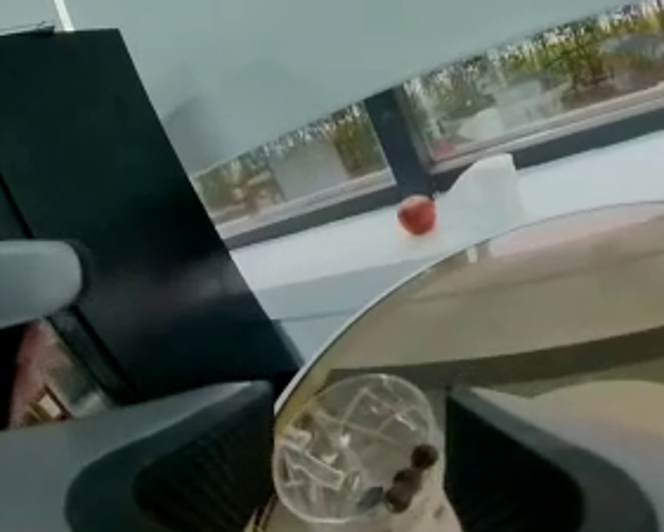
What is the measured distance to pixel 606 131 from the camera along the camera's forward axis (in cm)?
60.6

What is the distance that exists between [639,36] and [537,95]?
31.5 centimetres

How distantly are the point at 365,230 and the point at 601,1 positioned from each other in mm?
681

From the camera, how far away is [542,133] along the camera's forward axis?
0.710 m

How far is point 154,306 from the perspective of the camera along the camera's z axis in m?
0.640

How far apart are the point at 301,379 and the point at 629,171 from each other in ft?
2.102

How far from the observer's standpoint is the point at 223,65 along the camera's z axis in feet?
2.514

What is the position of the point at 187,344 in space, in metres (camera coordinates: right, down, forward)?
(-0.287, 0.158, 0.697)

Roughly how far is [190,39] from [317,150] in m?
0.501

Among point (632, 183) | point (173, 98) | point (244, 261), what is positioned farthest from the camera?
point (244, 261)

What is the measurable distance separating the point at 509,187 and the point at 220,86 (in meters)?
0.701

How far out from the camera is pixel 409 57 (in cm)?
60.9

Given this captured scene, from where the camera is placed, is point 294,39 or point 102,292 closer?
point 102,292

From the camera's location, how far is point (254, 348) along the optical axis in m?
0.844

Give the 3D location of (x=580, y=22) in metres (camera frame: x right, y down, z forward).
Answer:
(0.434, -0.421, 0.457)

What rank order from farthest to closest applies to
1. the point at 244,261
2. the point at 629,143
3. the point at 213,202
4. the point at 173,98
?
the point at 213,202
the point at 244,261
the point at 173,98
the point at 629,143

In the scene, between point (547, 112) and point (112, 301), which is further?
point (547, 112)

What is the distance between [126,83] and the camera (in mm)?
620

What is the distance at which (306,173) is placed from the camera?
1.169m

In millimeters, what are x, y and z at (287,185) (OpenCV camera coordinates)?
(-160, -279, 1231)

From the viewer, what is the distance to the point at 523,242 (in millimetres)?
417

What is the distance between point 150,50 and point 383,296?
2.996 ft

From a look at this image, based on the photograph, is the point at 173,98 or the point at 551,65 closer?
the point at 551,65
